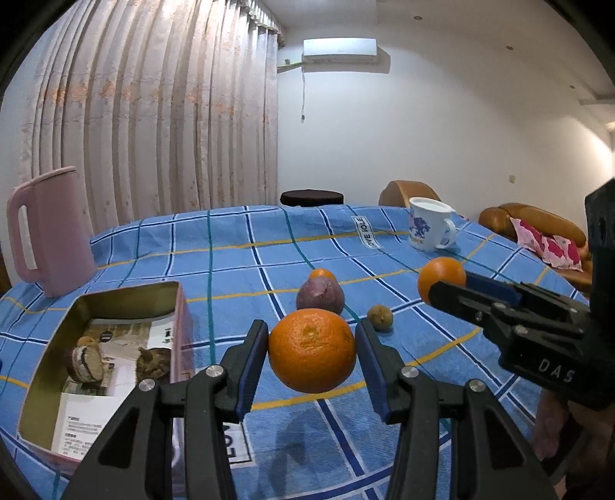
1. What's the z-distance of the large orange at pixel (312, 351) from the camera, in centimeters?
10.2
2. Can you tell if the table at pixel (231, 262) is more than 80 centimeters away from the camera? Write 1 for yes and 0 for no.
0
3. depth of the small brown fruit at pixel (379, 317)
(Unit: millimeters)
228
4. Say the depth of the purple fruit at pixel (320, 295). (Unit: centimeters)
22.0
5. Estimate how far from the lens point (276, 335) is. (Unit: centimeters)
11.2
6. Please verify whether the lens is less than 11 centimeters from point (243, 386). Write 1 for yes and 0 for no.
1
